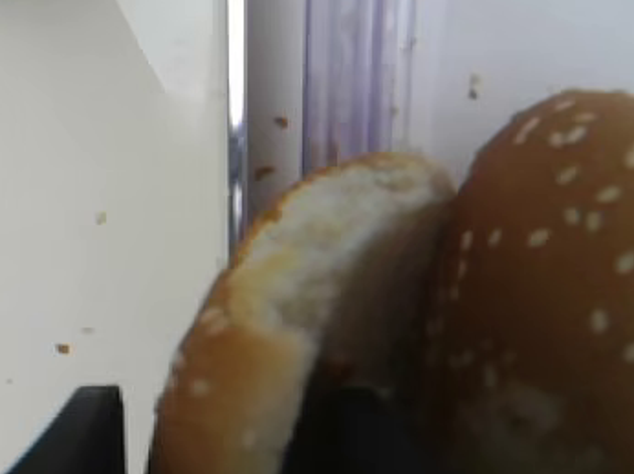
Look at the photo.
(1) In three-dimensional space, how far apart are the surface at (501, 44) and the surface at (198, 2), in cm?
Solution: 5.8 cm or so.
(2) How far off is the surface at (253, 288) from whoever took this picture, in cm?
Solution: 9.6 cm.
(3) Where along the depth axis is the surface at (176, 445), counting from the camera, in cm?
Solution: It's about 9.3 cm away.
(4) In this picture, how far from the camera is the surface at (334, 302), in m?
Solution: Somewhere near 0.104 m.
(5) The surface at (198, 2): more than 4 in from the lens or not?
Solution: Yep.
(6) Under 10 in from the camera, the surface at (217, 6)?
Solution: Yep.
